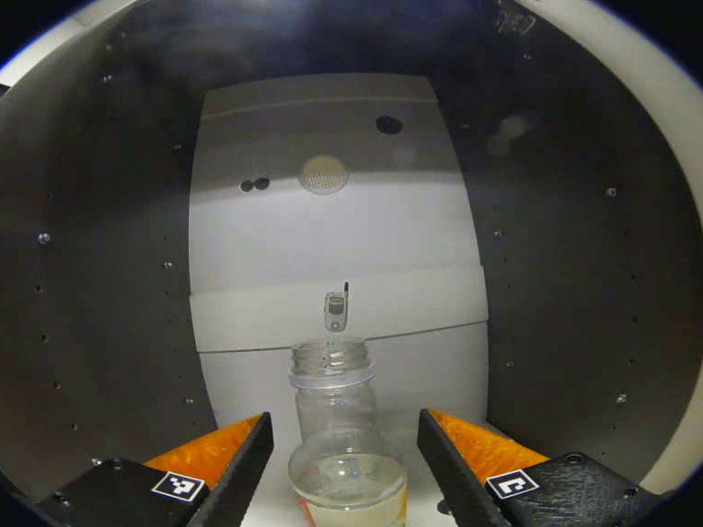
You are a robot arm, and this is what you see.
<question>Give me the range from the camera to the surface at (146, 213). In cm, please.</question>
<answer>21.9 cm.</answer>
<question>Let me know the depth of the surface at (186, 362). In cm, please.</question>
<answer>Roughly 25.1 cm.</answer>
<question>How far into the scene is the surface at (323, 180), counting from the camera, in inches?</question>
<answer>I'd say 12.6 in.</answer>
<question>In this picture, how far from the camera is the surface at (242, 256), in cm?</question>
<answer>Roughly 29.9 cm.</answer>
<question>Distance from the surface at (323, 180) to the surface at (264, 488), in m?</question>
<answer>Close to 0.384 m.</answer>
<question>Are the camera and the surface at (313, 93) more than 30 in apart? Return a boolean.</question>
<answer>False</answer>
